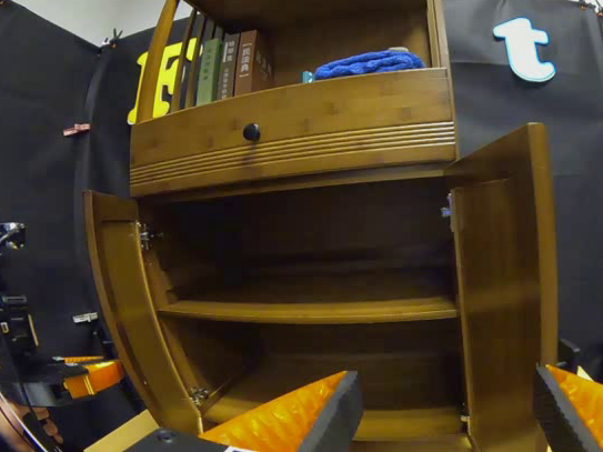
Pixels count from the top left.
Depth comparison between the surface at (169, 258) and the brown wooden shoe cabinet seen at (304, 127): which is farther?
My answer is the surface at (169, 258).

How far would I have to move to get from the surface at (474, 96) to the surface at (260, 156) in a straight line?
Just about 752 mm.

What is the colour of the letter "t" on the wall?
The letter "t" is light blue.

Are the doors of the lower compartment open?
Yes, both doors of the lower compartment are open.

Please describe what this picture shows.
The picture shows a piece of wooden furniture with a row of books and a folded blue cloth above a drawer, and an empty shelved compartment below, in front of black wall coverings bearing decorative letters, with orange gripper fingers in the foreground.

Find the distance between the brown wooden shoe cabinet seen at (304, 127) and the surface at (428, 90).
168 mm or so.

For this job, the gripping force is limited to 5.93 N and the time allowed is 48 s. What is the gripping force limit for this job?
5.93 N

